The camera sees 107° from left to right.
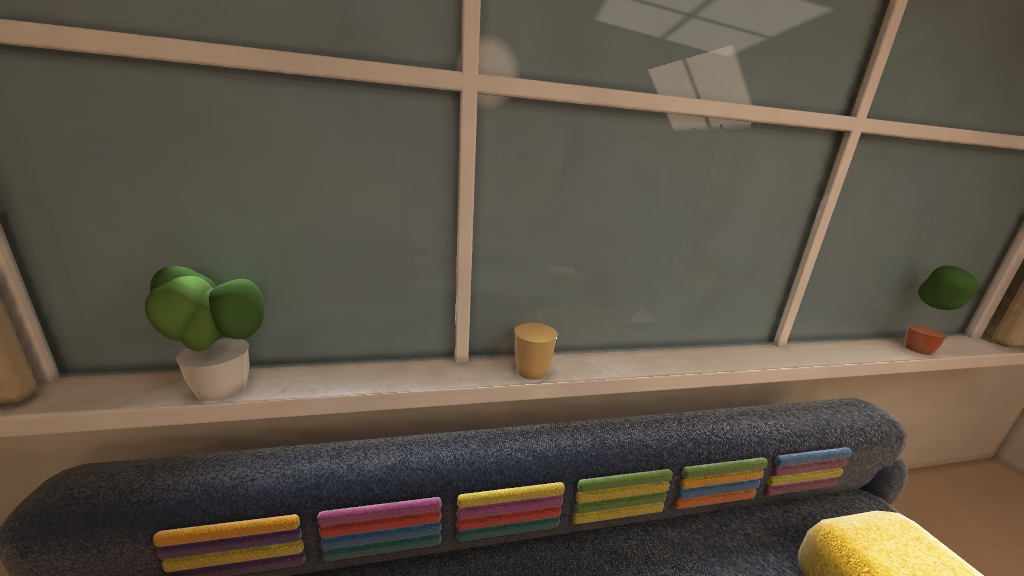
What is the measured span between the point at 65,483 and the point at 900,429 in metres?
2.698

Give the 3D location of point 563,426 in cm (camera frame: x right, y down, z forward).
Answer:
(17.8, 47.9, 132.1)

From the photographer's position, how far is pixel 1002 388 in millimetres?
2323

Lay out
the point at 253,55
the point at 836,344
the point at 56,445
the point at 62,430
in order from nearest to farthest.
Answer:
the point at 253,55, the point at 62,430, the point at 56,445, the point at 836,344

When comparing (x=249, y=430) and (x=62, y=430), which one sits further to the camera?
(x=249, y=430)

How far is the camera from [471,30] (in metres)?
1.066

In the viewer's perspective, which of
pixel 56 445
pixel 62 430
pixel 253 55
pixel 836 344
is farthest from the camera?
pixel 836 344

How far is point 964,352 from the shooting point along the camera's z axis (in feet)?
5.982

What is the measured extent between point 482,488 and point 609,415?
2.704 feet

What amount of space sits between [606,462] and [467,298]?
0.703m

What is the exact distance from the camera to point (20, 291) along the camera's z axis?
107.3 centimetres

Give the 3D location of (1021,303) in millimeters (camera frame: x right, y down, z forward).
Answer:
(2463, 75, 1847)

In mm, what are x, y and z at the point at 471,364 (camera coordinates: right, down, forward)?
(-150, 284, 1420)

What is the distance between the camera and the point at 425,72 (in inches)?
42.46

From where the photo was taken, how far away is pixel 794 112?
1.351 meters

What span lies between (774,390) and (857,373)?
345 millimetres

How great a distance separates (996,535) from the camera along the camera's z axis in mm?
2012

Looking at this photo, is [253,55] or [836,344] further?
[836,344]

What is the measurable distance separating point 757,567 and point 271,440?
1.725m

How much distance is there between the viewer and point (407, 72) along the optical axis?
1.070 metres

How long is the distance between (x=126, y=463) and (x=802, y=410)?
7.374ft

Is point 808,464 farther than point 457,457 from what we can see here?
Yes

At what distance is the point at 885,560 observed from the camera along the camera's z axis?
1042 millimetres
